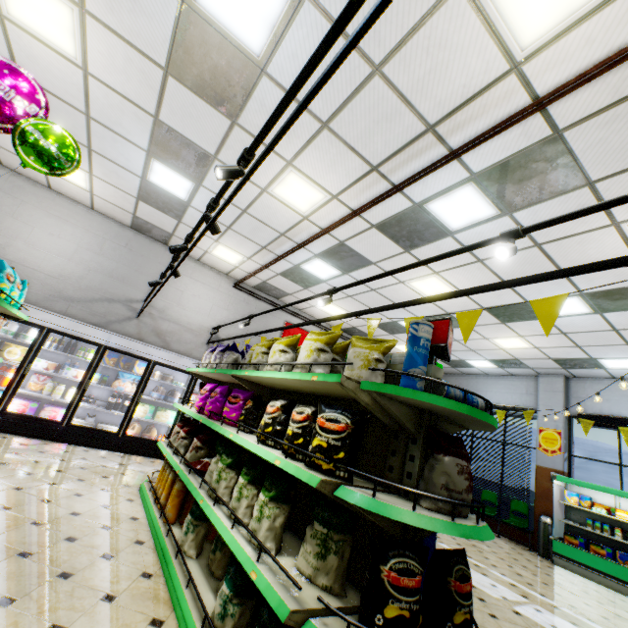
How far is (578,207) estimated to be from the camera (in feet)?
13.1

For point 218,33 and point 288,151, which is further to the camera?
point 288,151

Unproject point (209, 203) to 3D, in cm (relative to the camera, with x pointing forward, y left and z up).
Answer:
(310, 103, 109)

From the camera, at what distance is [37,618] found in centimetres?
203

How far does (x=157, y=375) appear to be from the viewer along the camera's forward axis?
728 cm

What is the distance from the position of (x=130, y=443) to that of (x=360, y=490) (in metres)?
6.81

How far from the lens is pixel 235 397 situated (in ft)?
12.1

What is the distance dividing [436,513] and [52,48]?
624 cm

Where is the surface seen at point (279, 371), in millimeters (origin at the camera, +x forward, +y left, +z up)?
(2693, 299, -492)

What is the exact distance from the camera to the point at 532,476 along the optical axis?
54781 mm

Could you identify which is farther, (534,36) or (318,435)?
(534,36)

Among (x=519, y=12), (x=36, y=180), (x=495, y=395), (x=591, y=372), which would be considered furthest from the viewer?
(x=495, y=395)

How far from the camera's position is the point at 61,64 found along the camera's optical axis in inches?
160

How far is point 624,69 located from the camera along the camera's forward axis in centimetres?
264

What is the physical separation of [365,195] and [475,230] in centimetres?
179

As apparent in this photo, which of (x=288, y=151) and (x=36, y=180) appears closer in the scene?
(x=288, y=151)

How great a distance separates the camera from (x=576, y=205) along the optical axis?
399 cm

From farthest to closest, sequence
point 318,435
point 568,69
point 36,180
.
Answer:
point 36,180
point 568,69
point 318,435

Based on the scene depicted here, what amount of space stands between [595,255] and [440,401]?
15.8ft

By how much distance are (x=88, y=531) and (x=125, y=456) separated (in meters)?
3.63

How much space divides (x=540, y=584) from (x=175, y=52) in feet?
33.0

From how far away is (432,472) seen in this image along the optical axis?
1.81 metres

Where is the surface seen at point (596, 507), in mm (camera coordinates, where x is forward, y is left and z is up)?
(7789, -6998, -4807)
